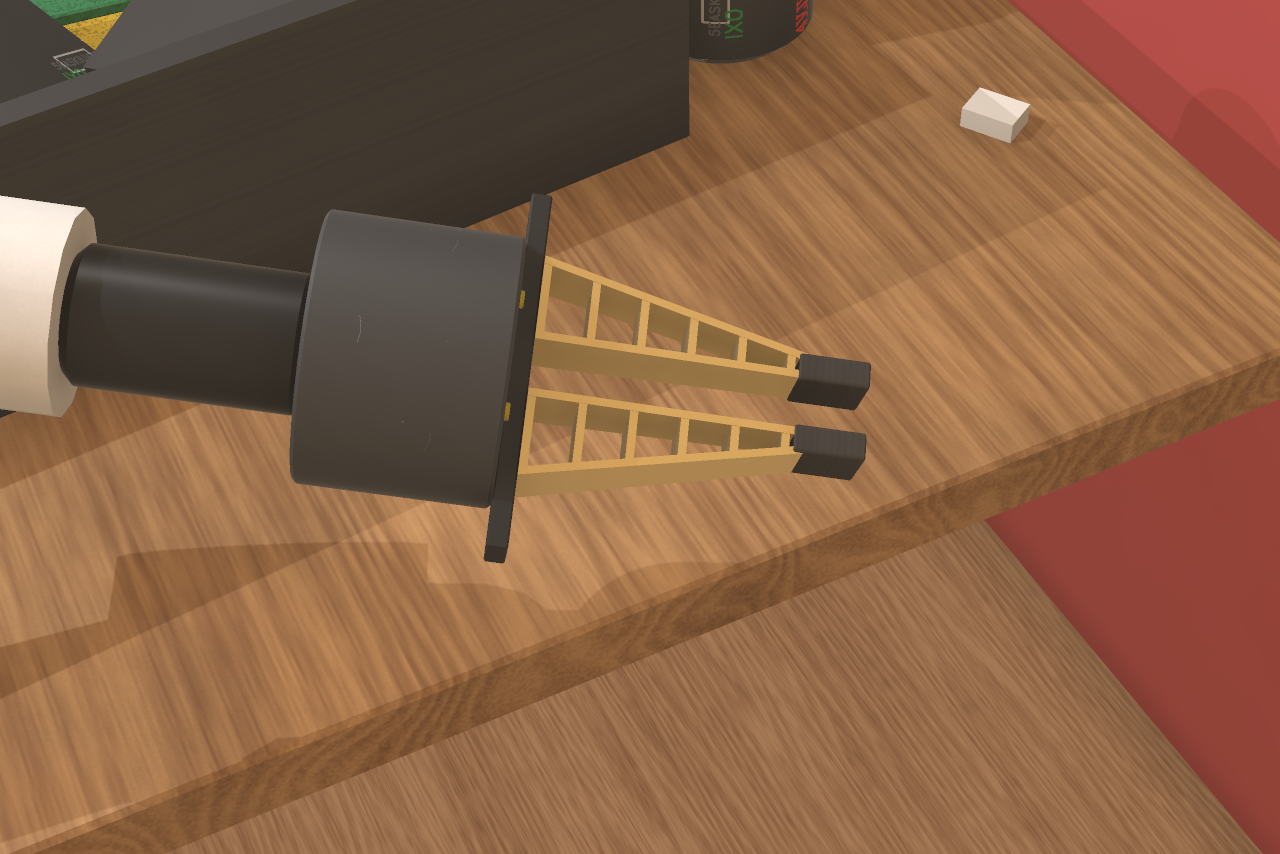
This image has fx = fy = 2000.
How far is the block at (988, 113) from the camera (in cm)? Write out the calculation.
True span ≈ 2.6 cm
Edge pixels: (964, 105), (1024, 125)
Apparent span = √((1024 - 964)² + (125 - 105)²) = 63 px
Depth = focal length × true span / apparent span = 2000 × 2.6 / 63 = 82.5 cm
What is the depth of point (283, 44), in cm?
70.5
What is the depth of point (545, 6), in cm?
76.0
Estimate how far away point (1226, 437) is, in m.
1.20
